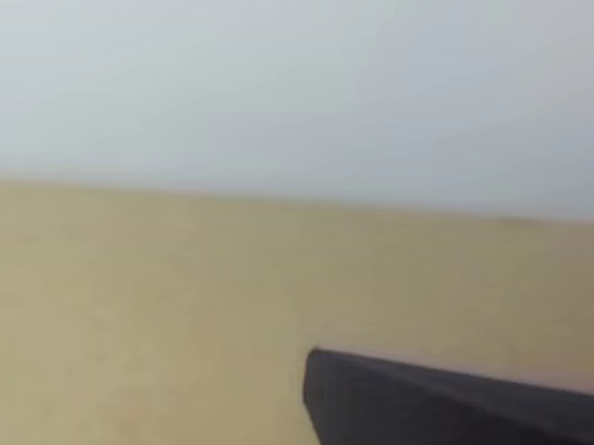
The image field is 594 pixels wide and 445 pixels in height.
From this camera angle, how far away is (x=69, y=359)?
1.035 ft

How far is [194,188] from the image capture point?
597 mm

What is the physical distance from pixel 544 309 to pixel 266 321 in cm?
20.0

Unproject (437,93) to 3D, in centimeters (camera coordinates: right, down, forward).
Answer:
(16.5, -14.2, 77.4)

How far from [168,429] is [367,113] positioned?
1.789 feet

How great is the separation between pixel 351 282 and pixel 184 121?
37.0cm

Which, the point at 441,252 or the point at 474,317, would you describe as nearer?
the point at 474,317

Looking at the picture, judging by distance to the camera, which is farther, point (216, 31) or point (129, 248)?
point (216, 31)

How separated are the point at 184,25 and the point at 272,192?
0.213 meters

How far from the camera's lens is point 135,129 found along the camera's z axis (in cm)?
74.0

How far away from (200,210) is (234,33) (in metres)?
0.279

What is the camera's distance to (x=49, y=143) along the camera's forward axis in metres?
0.731

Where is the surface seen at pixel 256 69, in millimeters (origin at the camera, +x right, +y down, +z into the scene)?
(-40, -163, 733)

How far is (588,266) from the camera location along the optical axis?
0.532 m

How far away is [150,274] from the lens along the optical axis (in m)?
0.407

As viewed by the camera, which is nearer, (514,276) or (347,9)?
(514,276)

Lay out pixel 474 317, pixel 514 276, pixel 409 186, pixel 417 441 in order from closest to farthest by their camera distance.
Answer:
pixel 417 441, pixel 474 317, pixel 514 276, pixel 409 186

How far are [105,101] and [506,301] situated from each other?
1.559ft

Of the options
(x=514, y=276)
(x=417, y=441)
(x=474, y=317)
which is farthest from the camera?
(x=514, y=276)

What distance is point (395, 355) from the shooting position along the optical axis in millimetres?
373

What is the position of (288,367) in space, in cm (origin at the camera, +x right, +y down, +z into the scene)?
(-0.2, 7.2, 34.7)

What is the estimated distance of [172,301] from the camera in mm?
385

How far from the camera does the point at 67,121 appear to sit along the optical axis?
72.4 cm
